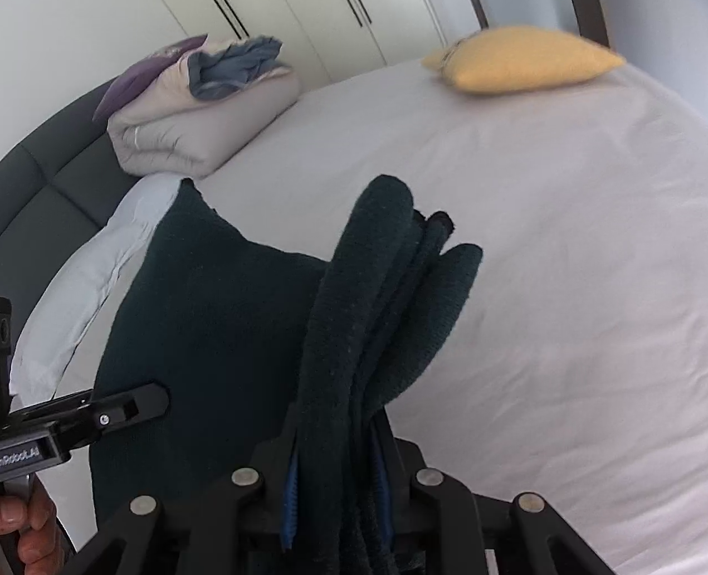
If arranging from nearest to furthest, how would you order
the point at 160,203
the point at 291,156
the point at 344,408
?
1. the point at 344,408
2. the point at 291,156
3. the point at 160,203

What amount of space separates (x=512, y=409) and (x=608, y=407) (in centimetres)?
7.7

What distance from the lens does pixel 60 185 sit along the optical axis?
3.260 ft

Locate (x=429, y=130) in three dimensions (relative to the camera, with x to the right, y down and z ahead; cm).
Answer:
(14.5, -30.1, 59.2)

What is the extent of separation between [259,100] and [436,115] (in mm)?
799

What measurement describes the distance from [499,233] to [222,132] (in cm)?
103.1

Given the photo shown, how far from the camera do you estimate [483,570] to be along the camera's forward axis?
4.4 cm

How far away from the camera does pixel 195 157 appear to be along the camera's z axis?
1018mm

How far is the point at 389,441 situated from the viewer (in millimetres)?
93

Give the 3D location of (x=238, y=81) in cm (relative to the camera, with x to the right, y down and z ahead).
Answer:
(-39.1, -74.1, 99.6)

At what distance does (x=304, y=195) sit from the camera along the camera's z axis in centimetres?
60.3

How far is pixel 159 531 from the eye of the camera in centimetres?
5.4

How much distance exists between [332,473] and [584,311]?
0.260 meters

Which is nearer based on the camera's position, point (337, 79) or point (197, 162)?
point (197, 162)

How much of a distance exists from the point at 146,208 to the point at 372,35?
1715 mm

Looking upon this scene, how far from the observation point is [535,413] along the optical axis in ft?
0.688

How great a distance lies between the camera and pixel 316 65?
190.3 centimetres

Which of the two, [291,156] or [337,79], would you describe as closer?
[291,156]

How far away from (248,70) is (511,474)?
4.458ft

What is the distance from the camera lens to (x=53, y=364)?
0.621 m

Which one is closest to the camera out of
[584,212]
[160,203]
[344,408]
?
[344,408]

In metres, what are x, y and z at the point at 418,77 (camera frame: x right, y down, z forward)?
(0.207, -0.668, 0.917)
